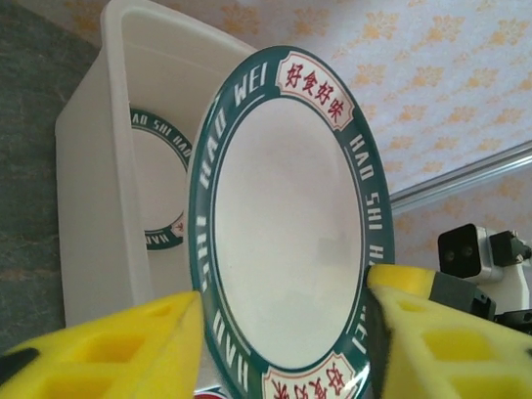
The forward offset of the lettered plate at [162, 150] from the gripper's fingertips along the gripper's pointing direction is 384 millimetres.
I need to move sideways to line up with the lettered plate at [162, 150], and the move is 160 millimetres left.
